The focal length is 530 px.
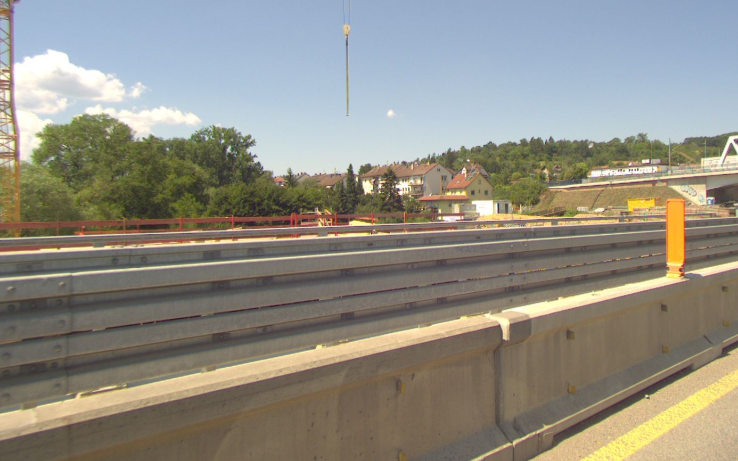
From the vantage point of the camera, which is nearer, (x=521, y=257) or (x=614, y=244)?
(x=521, y=257)

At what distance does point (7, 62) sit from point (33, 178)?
73.5ft

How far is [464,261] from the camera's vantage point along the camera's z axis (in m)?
4.81

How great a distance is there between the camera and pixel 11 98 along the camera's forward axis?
3491 cm

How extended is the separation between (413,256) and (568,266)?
228 cm

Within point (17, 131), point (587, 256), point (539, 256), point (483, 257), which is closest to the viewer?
point (483, 257)

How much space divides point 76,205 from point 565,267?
72294 millimetres

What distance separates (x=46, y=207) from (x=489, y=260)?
64723 millimetres

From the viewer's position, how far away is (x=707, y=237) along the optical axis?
7.98 metres

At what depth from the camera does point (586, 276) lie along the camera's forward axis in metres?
6.03

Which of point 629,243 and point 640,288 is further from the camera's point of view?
point 640,288

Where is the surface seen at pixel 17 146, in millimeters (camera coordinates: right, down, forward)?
(-22645, -5297, 34988)

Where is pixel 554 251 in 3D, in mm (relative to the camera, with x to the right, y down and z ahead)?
(2014, 218, 5651)

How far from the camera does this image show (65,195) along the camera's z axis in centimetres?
5538

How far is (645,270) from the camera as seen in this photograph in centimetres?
675

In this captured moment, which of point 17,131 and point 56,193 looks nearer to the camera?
point 17,131

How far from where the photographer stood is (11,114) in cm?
3486

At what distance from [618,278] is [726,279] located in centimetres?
120

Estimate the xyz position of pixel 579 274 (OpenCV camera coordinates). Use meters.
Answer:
(2.38, 0.48, 5.90)

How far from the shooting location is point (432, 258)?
4.58 meters

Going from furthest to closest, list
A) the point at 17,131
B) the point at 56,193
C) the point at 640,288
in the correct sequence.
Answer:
1. the point at 56,193
2. the point at 17,131
3. the point at 640,288

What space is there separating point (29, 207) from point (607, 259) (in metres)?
58.9

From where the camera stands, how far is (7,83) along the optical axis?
114ft
